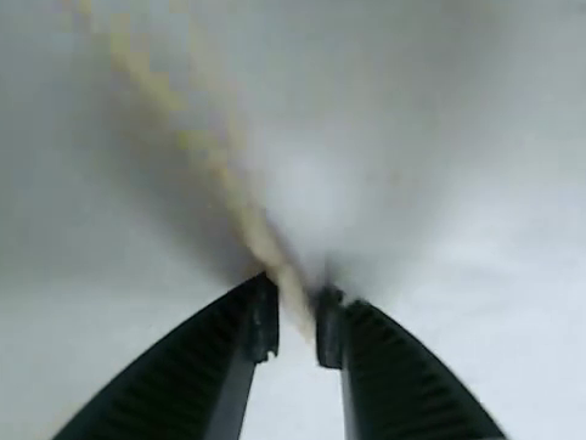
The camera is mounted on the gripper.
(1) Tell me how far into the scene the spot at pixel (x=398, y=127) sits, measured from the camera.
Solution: Close to 97 mm.
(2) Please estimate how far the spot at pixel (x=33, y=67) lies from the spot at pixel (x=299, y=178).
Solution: Around 50 mm, point to point.
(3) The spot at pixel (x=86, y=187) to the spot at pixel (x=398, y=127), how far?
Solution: I'd say 61 mm.
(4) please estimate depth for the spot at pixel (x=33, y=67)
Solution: The camera is 97 mm from the spot at pixel (x=33, y=67).
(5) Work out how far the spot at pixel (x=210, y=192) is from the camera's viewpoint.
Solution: 108 mm from the camera.
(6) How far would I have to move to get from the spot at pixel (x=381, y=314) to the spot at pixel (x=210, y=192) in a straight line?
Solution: My estimate is 43 mm.
